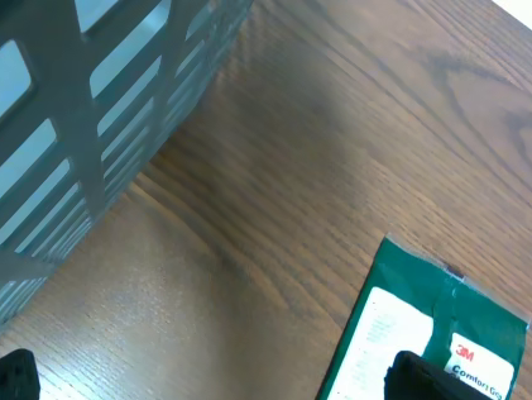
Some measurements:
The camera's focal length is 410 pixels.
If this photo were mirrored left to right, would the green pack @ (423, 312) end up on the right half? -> no
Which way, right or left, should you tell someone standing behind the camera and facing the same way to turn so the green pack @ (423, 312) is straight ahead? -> right
